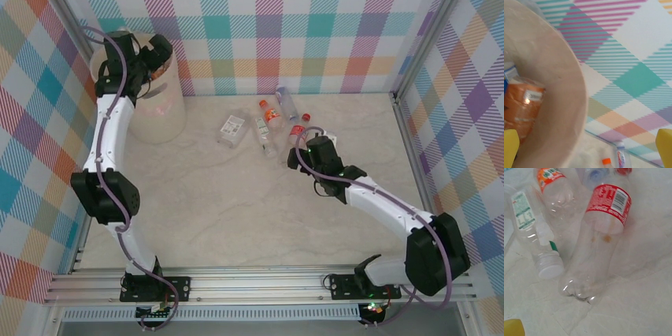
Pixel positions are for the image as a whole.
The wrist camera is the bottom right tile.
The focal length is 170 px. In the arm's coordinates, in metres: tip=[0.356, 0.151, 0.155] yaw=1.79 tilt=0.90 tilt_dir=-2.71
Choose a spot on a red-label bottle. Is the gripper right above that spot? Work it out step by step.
Red-label bottle: pixel (602, 233)
Going straight down, the gripper lands at: (635, 332)
Gap right in the image ≈ -0.028 m
Gap up in the image ≈ 0.120 m
Image right, in the arm's axes = (cos(yaw), sin(yaw)) = (cos(1.79), sin(1.79)) = (-0.217, 0.976)
Image up, in the arm's axes = (-sin(yaw), cos(yaw)) = (-0.976, -0.217)
Move = gap right · image right + gap up · image up = -0.028 · (-0.217, 0.976) + 0.120 · (-0.976, -0.217) = (-0.111, -0.053) m
Target = tip + move = (0.356, 0.151) + (-0.111, -0.053) = (0.245, 0.098) m
Length of the move = √((-0.111)² + (-0.053)²) = 0.123 m
Lined up (within 0.02 m)? 0.123 ≥ 0.02, so no
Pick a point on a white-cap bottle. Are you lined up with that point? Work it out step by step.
White-cap bottle: pixel (533, 233)
Going straight down, the gripper lands at: (635, 332)
Gap right in the image ≈ -0.138 m
Gap up in the image ≈ 0.141 m
Image right, in the arm's axes = (cos(yaw), sin(yaw)) = (cos(1.79), sin(1.79)) = (-0.217, 0.976)
Image up, in the arm's axes = (-sin(yaw), cos(yaw)) = (-0.976, -0.217)
Move = gap right · image right + gap up · image up = -0.138 · (-0.217, 0.976) + 0.141 · (-0.976, -0.217) = (-0.108, -0.165) m
Target = tip + move = (0.356, 0.151) + (-0.108, -0.165) = (0.248, -0.014) m
Length of the move = √((-0.108)² + (-0.165)²) = 0.197 m
Lined up (within 0.02 m)? 0.197 ≥ 0.02, so no
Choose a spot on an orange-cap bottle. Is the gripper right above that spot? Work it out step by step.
Orange-cap bottle: pixel (553, 181)
Going straight down, the gripper lands at: (635, 332)
Gap right in the image ≈ -0.112 m
Gap up in the image ≈ 0.235 m
Image right, in the arm's axes = (cos(yaw), sin(yaw)) = (cos(1.79), sin(1.79)) = (-0.217, 0.976)
Image up, in the arm's axes = (-sin(yaw), cos(yaw)) = (-0.976, -0.217)
Move = gap right · image right + gap up · image up = -0.112 · (-0.217, 0.976) + 0.235 · (-0.976, -0.217) = (-0.205, -0.160) m
Target = tip + move = (0.356, 0.151) + (-0.205, -0.160) = (0.151, -0.009) m
Length of the move = √((-0.205)² + (-0.160)²) = 0.260 m
Lined up (within 0.02 m)? 0.260 ≥ 0.02, so no
